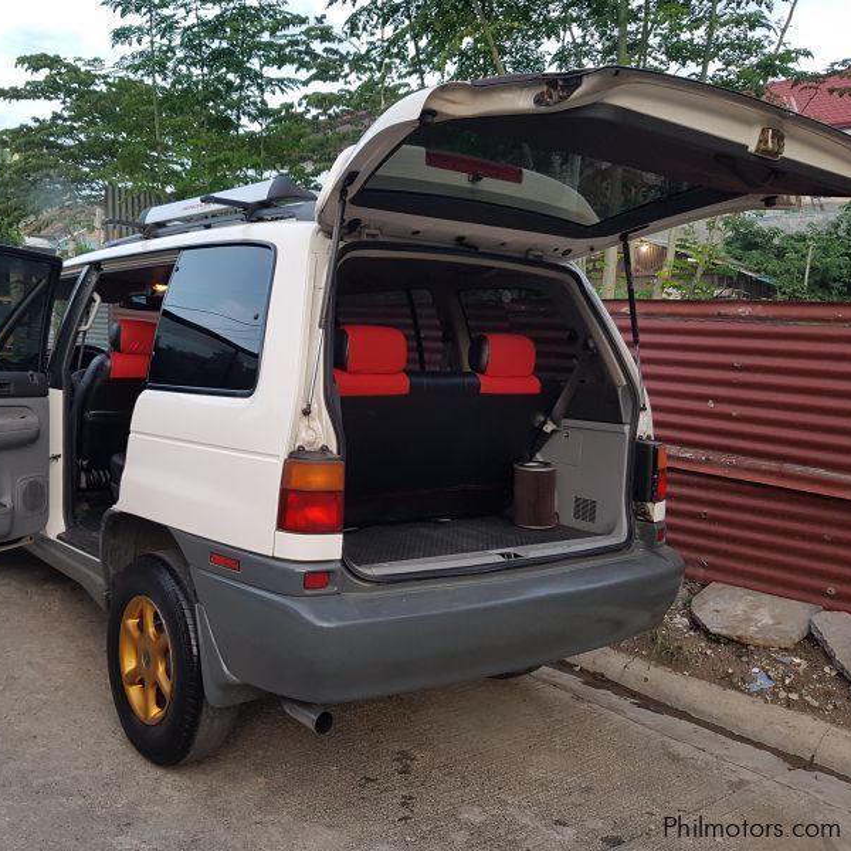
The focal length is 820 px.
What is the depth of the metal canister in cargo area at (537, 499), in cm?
366.5
